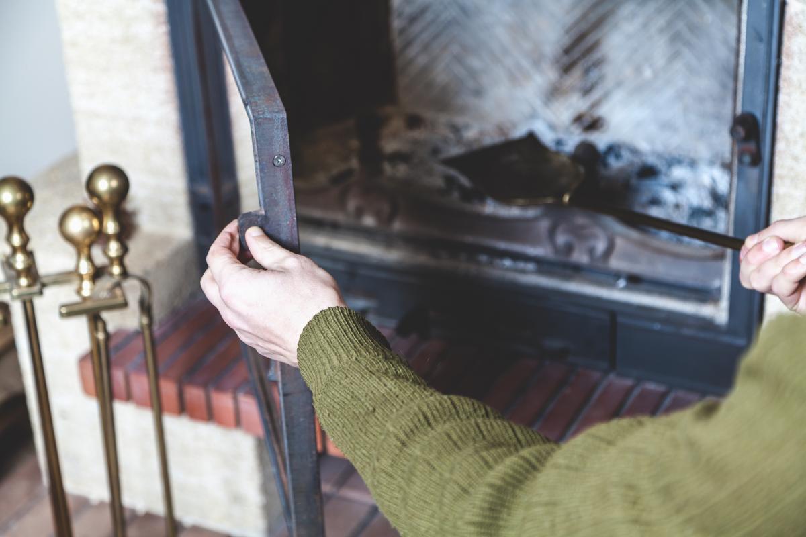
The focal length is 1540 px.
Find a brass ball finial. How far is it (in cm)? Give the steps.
Position in the image: (109, 205)
Opposite edges: (105, 164), (117, 277)
Apparent size = sqrt((117 - 105)**2 + (277 - 164)**2) = 114 px
Actual size ~ 13.0 cm
Depth = focal length * actual size / apparent size = 1540 * 13.0 / 114 = 175.6 cm
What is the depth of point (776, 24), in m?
1.793
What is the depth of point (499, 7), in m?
2.422
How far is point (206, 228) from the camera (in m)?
2.277
